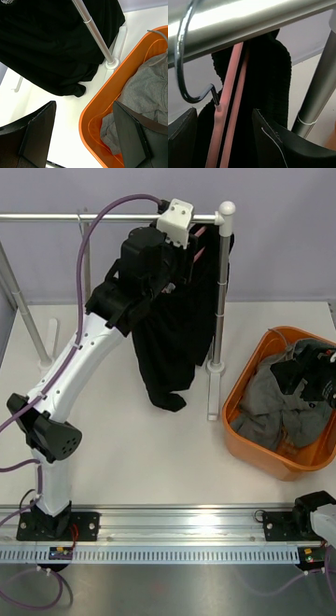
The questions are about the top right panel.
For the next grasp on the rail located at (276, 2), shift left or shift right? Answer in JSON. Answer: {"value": "right"}
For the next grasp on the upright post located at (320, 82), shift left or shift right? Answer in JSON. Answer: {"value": "right"}
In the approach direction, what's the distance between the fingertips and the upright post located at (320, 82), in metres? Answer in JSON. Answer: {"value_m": 0.017}
